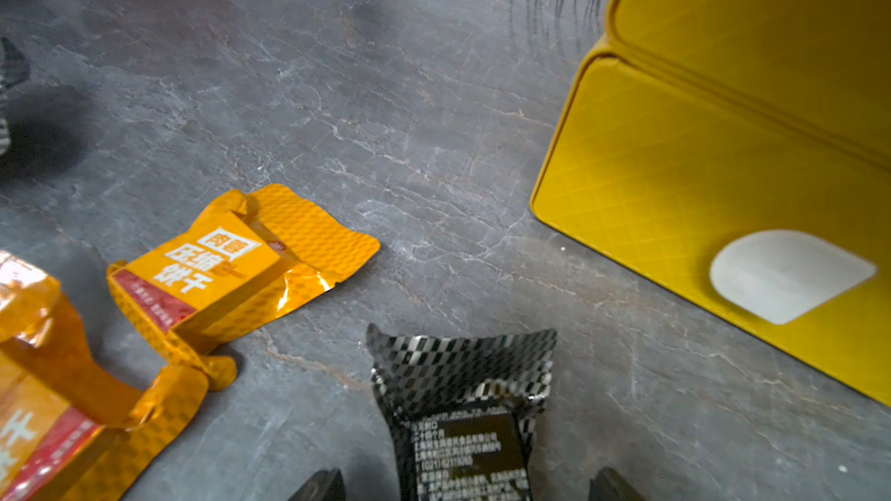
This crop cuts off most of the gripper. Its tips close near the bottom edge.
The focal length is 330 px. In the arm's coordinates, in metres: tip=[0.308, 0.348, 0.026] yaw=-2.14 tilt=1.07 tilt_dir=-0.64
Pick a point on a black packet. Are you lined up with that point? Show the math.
Black packet: pixel (463, 437)
Spot straight below the gripper: (468, 485)
Gap right in the image ≈ -0.003 m
Gap up in the image ≈ 0.011 m
Image right, in the arm's axes = (cos(yaw), sin(yaw)) = (cos(-2.14), sin(-2.14)) = (-0.539, -0.842)
Image up, in the arm's axes = (-sin(yaw), cos(yaw)) = (0.842, -0.539)
Move = gap right * image right + gap up * image up = -0.003 * (-0.539, -0.842) + 0.011 * (0.842, -0.539) = (0.011, -0.003) m
Target = tip + move = (0.308, 0.348) + (0.011, -0.003) = (0.319, 0.345) m
Distance to move = sqrt(0.011^2 + (-0.003)^2) = 0.011 m
Lined up (within 0.02 m)? 0.011 < 0.02, so yes
